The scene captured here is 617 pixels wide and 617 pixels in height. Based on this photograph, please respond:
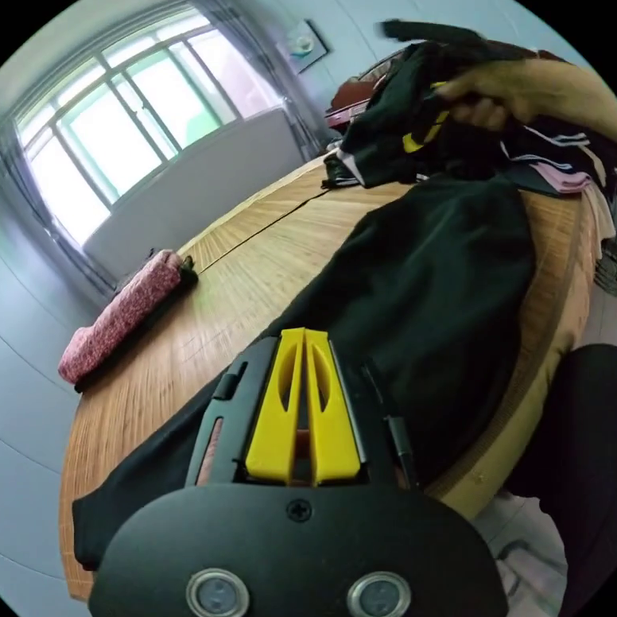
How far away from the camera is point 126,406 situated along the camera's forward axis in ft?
1.310

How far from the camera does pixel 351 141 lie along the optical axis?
728 millimetres

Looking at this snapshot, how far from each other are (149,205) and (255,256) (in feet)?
7.132

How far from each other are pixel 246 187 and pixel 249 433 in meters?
2.688

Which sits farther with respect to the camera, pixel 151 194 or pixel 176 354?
pixel 151 194

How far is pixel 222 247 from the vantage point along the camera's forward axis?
863 mm

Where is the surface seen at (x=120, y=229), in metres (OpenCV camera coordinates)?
(-1.962, -0.909, 1.804)

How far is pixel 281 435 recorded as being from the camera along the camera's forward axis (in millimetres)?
65

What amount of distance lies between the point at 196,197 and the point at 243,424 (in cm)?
262.7

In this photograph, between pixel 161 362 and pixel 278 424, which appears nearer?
pixel 278 424

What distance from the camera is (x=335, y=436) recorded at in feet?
0.216

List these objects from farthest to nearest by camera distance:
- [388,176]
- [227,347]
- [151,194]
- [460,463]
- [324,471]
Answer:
1. [151,194]
2. [388,176]
3. [227,347]
4. [460,463]
5. [324,471]

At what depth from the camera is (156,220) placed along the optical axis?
196.6 cm

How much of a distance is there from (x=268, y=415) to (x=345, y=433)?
27 mm

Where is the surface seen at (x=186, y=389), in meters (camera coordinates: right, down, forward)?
(-0.218, 0.140, 0.345)

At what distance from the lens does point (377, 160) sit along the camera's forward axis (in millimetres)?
666

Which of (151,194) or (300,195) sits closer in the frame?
(300,195)

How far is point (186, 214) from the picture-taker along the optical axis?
209.1cm

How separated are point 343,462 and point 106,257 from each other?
2.890 meters

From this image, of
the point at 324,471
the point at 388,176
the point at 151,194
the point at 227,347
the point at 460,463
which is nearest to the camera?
the point at 324,471

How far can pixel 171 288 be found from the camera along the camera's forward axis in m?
0.648

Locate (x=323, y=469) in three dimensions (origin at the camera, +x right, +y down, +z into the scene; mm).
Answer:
(5, 47, 55)

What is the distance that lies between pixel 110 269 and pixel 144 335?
2.126 metres
